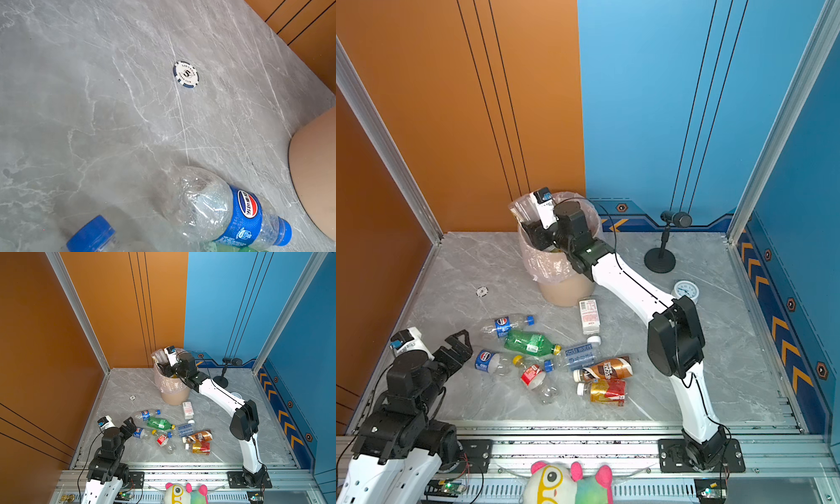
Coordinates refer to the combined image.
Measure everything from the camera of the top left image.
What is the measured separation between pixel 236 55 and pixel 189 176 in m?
0.285

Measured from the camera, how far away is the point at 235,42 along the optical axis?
1.539ft

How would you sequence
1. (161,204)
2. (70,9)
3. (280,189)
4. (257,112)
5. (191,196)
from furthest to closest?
(257,112)
(280,189)
(70,9)
(161,204)
(191,196)

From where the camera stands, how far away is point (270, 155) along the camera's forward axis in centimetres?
37.9

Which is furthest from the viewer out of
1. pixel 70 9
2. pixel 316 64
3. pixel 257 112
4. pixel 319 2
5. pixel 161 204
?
pixel 316 64

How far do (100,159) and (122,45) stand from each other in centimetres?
14.3

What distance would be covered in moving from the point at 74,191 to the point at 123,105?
0.333ft

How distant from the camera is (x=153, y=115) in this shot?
31.5 centimetres

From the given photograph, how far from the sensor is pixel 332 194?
320 mm

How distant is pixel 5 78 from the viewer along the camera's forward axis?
0.859ft

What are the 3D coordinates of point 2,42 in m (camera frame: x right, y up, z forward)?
(-0.151, 0.072, 0.276)

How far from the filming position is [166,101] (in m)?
0.334

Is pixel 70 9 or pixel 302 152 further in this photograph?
pixel 302 152

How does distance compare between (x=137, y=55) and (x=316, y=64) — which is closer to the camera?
(x=137, y=55)

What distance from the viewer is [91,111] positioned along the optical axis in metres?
0.284

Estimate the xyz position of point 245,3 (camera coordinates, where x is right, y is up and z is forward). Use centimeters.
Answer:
(16.5, 24.1, 55.1)

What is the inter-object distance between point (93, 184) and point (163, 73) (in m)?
0.164

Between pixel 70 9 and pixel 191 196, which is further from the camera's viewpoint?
pixel 70 9

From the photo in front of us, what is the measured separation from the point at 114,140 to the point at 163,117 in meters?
0.067

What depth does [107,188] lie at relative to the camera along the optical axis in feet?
0.838

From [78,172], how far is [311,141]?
0.311 m

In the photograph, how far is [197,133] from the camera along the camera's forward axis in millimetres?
334

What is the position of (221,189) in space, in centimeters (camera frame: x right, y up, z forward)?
(4.8, -5.3, 23.0)
